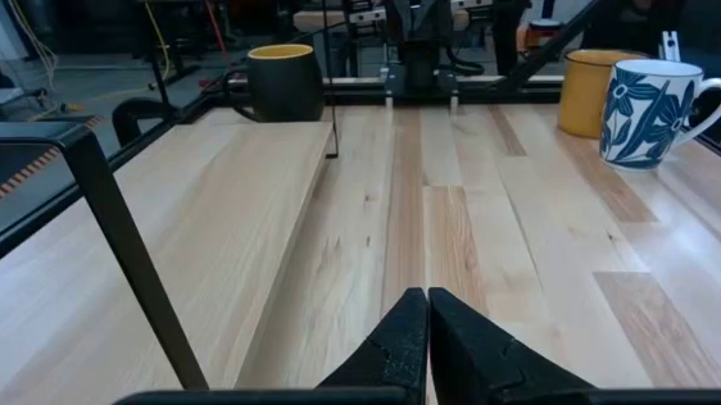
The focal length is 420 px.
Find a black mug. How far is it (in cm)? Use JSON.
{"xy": [285, 82], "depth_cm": 54.3}
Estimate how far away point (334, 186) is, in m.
0.474
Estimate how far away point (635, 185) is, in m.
0.459
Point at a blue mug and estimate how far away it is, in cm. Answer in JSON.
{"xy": [656, 87], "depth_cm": 42.3}
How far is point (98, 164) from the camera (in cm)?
10.2
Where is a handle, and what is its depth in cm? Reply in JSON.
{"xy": [710, 83], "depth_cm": 42.7}
